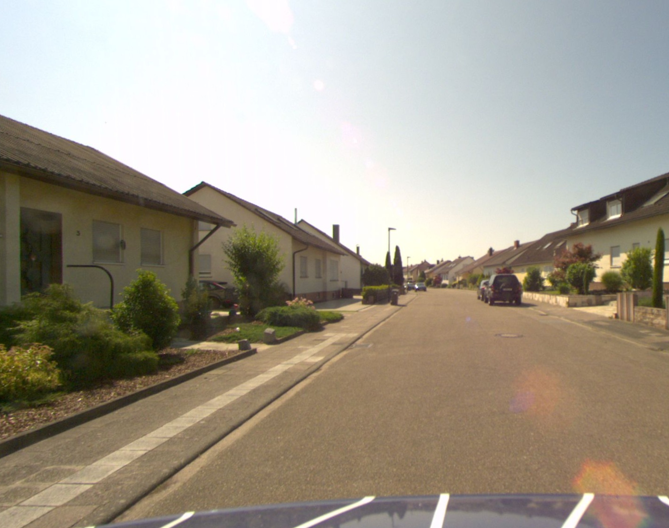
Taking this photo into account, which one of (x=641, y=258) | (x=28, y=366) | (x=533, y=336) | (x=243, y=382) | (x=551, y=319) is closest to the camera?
(x=28, y=366)

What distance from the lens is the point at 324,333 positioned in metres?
13.6

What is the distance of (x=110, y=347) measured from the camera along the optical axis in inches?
284

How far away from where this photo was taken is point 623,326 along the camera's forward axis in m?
11.1

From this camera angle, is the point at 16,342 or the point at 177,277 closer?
the point at 16,342

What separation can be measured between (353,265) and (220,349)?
124 ft

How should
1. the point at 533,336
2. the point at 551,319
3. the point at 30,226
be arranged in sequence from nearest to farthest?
the point at 533,336
the point at 30,226
the point at 551,319

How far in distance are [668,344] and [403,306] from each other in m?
17.8

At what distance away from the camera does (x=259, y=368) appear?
28.8ft

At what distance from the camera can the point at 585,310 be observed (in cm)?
1628

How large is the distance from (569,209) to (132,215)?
92.5 feet

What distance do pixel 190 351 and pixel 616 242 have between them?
82.1 ft

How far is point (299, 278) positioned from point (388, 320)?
1100cm

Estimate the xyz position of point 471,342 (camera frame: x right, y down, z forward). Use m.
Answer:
(3.34, 1.91, 9.77)

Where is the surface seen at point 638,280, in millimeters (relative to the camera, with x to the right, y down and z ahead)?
(15239, 786, 18336)

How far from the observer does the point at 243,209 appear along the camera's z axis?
27.7 m

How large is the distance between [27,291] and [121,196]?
296 cm

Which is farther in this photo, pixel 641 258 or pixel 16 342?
pixel 641 258

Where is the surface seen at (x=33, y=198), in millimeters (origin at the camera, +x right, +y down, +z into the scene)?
(-6475, -1431, 11944)

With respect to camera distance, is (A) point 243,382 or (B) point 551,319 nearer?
(A) point 243,382

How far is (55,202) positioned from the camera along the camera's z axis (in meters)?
12.5

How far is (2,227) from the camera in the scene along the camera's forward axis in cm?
1049

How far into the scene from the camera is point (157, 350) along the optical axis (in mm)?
8497
